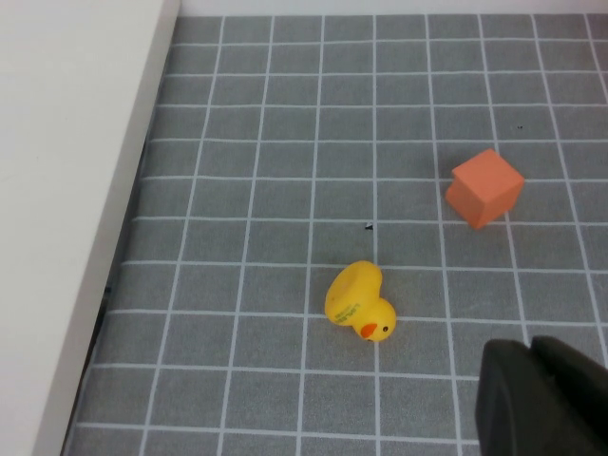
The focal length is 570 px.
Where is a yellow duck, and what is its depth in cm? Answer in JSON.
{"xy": [361, 302], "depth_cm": 36.7}
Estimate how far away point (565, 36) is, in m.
0.54
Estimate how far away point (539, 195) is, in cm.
44.9
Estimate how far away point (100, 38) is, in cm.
53.4
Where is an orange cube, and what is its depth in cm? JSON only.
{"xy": [485, 186], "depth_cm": 41.2}
